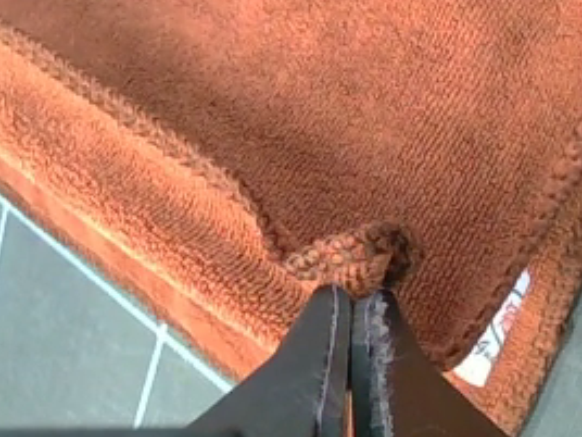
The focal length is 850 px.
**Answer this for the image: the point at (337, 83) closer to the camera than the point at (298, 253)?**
no

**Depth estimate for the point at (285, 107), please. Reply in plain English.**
The z-distance from the camera to the point at (285, 107) is 20.3 cm.

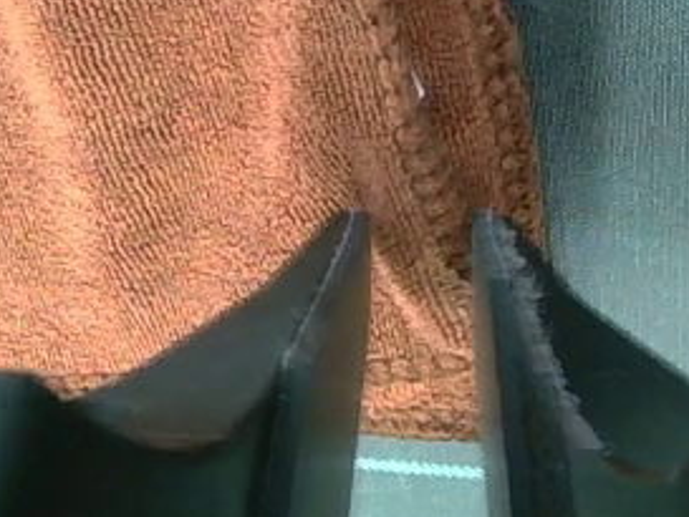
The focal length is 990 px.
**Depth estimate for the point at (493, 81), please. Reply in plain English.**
The z-distance from the camera to the point at (493, 81) is 14.2 cm.

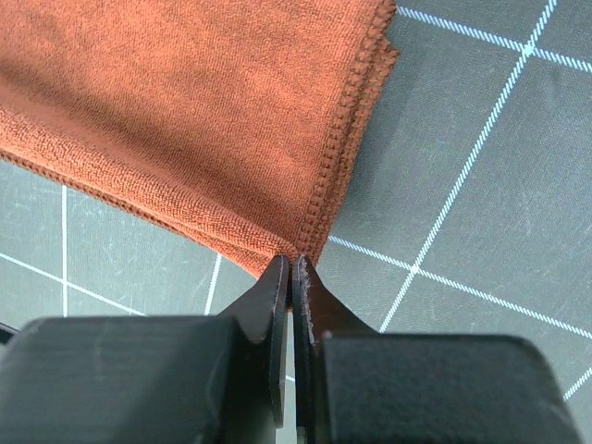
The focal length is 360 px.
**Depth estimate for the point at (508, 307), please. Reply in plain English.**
The z-distance from the camera to the point at (508, 307) is 18.4 cm.

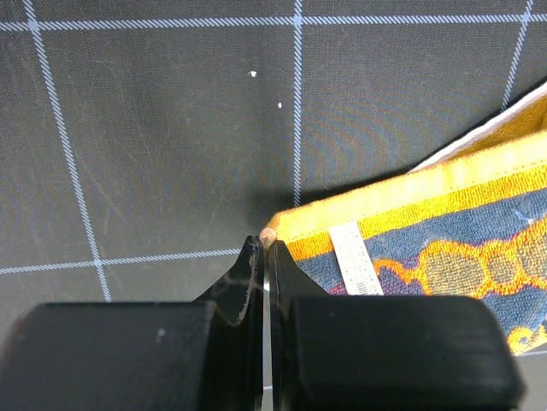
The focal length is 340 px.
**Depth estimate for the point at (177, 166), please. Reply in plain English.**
The z-distance from the camera to the point at (177, 166) is 15.8 cm.

